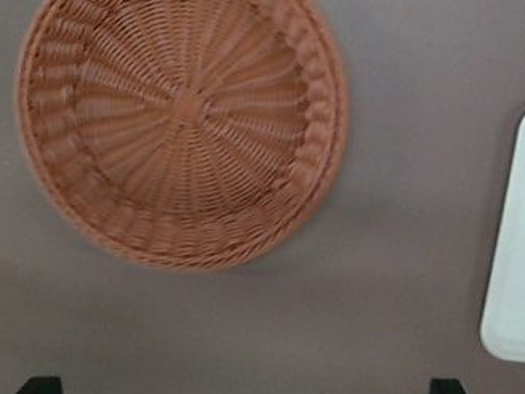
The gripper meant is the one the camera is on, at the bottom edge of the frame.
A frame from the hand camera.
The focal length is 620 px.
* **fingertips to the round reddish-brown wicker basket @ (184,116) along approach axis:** 0.436 m
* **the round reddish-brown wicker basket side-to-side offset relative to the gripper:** 0.091 m to the left
